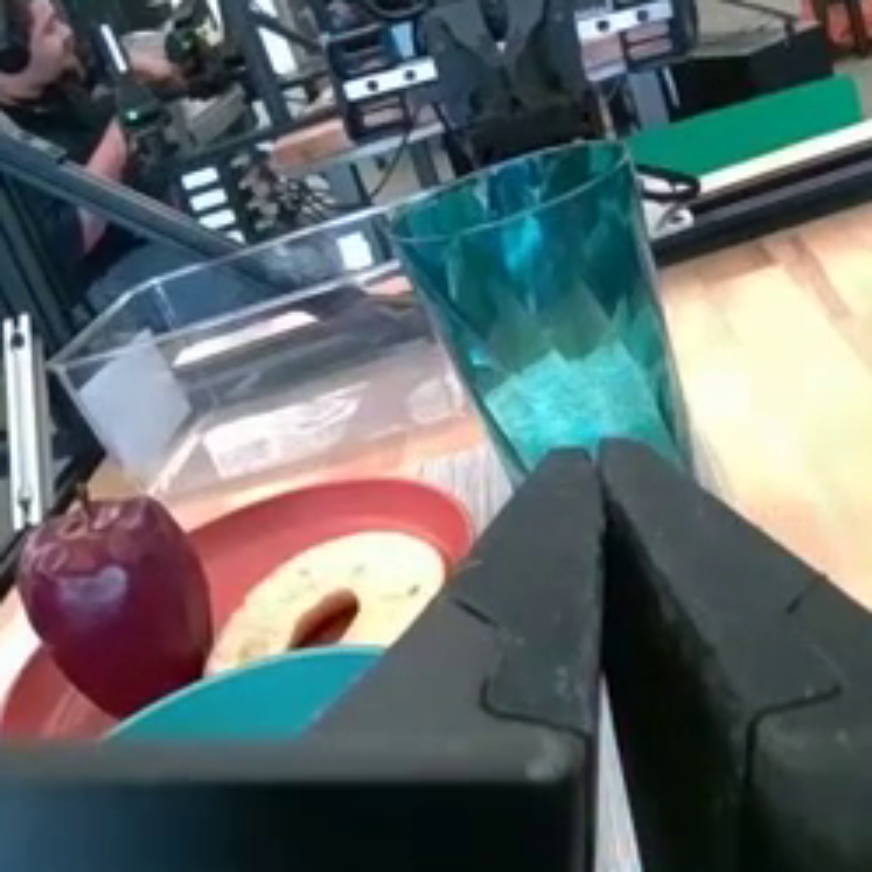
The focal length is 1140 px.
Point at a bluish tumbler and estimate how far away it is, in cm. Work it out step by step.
Pixel: (520, 243)
Edges: (447, 342), (656, 298)
Apparent size = sqrt((656 - 447)^2 + (342 - 298)^2) = 214 px
Physical size: about 7.3 cm
Depth = focal length * physical size / apparent size = 1140 * 7.3 / 214 = 38.9 cm
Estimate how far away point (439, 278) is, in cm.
37.3
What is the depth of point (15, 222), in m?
0.765
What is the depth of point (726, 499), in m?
0.463
